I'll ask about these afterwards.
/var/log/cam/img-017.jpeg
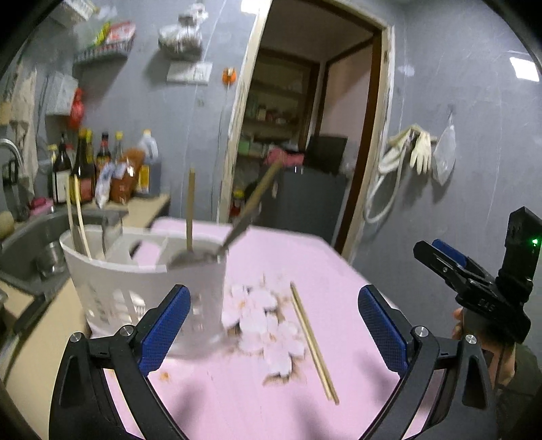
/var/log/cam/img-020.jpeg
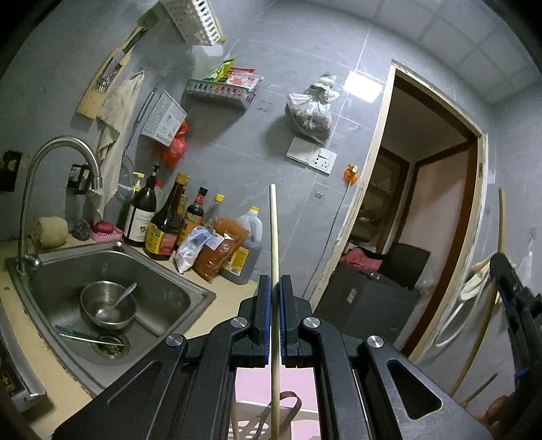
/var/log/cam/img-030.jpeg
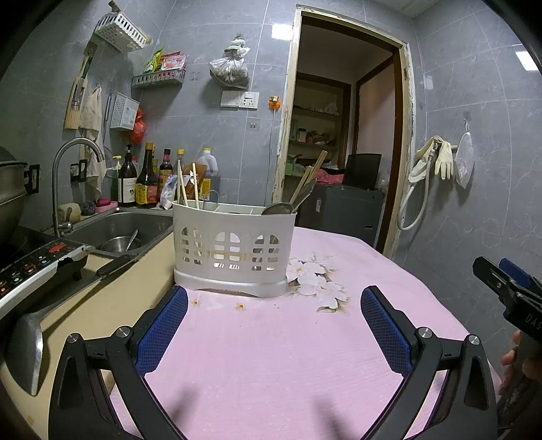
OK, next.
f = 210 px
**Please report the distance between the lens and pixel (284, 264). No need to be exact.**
31 cm.

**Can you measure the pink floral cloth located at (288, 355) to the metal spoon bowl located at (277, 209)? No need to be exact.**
18 cm.

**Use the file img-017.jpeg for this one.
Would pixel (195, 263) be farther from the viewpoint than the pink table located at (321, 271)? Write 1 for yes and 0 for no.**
0

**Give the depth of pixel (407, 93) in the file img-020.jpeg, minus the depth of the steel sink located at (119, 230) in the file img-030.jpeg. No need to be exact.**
16 cm.

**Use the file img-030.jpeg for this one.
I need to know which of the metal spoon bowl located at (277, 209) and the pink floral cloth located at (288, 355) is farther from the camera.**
The metal spoon bowl.

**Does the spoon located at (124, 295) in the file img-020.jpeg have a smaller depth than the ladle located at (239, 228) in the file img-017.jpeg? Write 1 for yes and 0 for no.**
0

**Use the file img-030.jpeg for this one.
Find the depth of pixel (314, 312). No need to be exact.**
27 cm.

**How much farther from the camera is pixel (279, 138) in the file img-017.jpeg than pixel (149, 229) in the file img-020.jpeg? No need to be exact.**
148 cm.

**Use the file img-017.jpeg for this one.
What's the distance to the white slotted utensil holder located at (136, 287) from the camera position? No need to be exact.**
14 cm.

